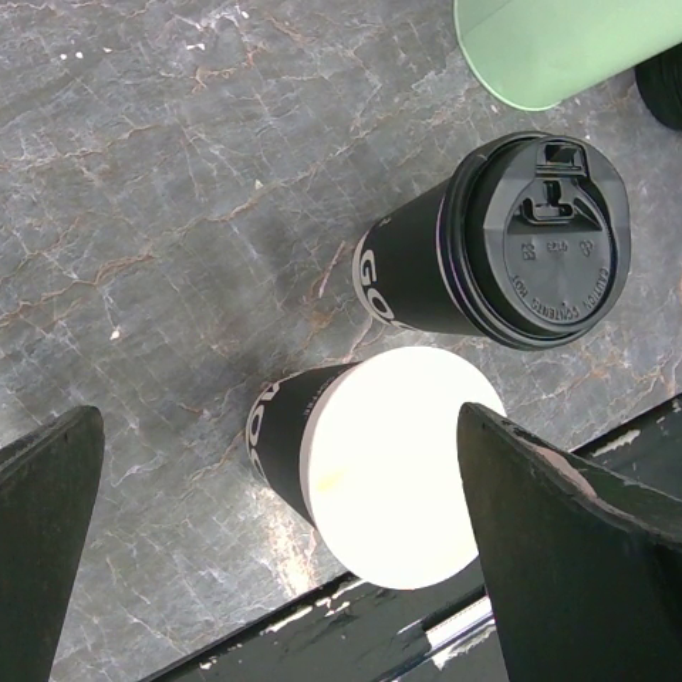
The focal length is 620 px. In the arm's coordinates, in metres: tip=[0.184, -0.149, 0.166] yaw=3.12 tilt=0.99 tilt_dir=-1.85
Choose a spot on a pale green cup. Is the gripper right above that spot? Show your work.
Pale green cup: pixel (544, 49)
Spot straight below the gripper: (159, 400)
Gap right in the image ≈ 0.199 m
Gap up in the image ≈ 0.190 m
Image right, in the arm's axes = (cos(yaw), sin(yaw)) = (cos(3.12), sin(3.12)) = (-1.000, 0.022)
Image up, in the arm's axes = (-sin(yaw), cos(yaw)) = (-0.022, -1.000)
Move = gap right × image right + gap up × image up = 0.199 × (-1.000, 0.022) + 0.190 × (-0.022, -1.000) = (-0.203, -0.186) m
Goal = tip + move = (0.184, -0.149) + (-0.203, -0.186) = (-0.019, -0.335) m
Length of the move = √((-0.203)² + (-0.186)²) = 0.275 m
Lined up (within 0.02 m)? 0.275 ≥ 0.02, so no
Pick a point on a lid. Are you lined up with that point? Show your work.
Lid: pixel (544, 220)
Spot straight below the gripper: (159, 400)
Gap right in the image ≈ 0.129 m
Gap up in the image ≈ 0.071 m
Image right, in the arm's axes = (cos(yaw), sin(yaw)) = (cos(3.12), sin(3.12)) = (-1.000, 0.022)
Image up, in the arm's axes = (-sin(yaw), cos(yaw)) = (-0.022, -1.000)
Move = gap right × image right + gap up × image up = 0.129 × (-1.000, 0.022) + 0.071 × (-0.022, -1.000) = (-0.131, -0.068) m
Goal = tip + move = (0.184, -0.149) + (-0.131, -0.068) = (0.053, -0.217) m
Length of the move = √((-0.131)² + (-0.068)²) = 0.148 m
Lined up (within 0.02 m)? 0.148 ≥ 0.02, so no
